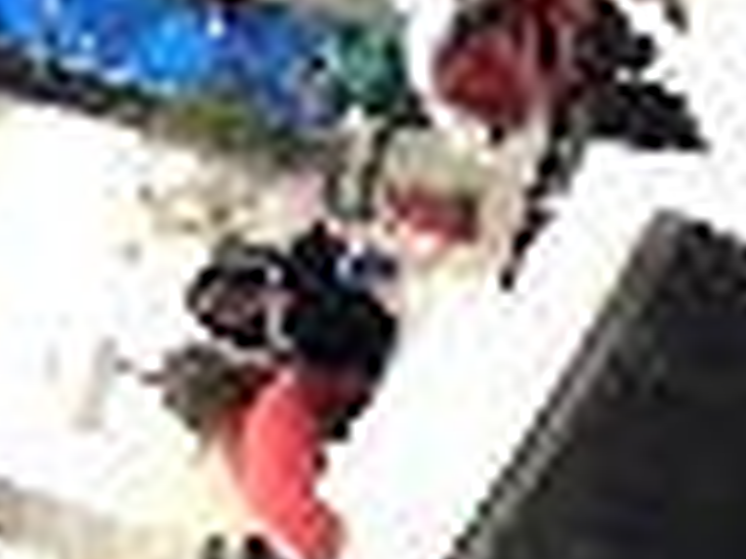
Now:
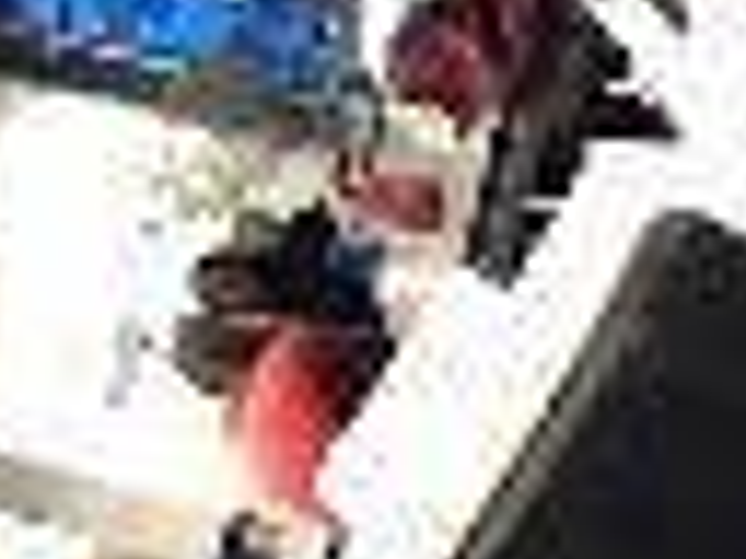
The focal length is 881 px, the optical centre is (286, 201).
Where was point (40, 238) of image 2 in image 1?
[20, 253]
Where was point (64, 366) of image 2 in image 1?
[38, 384]
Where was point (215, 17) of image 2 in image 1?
[197, 42]
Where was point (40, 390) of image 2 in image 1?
[13, 406]
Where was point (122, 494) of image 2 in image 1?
[89, 516]
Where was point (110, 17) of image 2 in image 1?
[96, 36]
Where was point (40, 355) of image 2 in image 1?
[15, 371]
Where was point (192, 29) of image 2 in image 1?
[176, 53]
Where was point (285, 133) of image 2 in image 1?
[267, 159]
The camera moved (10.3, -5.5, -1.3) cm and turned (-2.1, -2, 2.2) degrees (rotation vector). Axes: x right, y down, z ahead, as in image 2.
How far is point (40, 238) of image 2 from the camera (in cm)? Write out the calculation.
Match in image 1: (20, 253)
Lens distortion: small
Without the rotation = (20, 253) rotated by (2.1, 2, -2.2) degrees = (55, 230)
Parallax in x = 55 − 40 = 15 px
Pixels from centre = 55 − 286 = -231 px
Depth = (focal length × move right − pixels from centre × move ahead) ÷ parallax = (881 × 10.3 − (-231) × (-1.3)) ÷ 15 = (9074.3 − 300.3) ÷ 15 = 8774 ÷ 15 = 584.9 cm
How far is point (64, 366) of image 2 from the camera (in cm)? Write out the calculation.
Match in image 1: (38, 384)
Lens distortion: too large to triangulate
Depth ≈ 576.5 cm
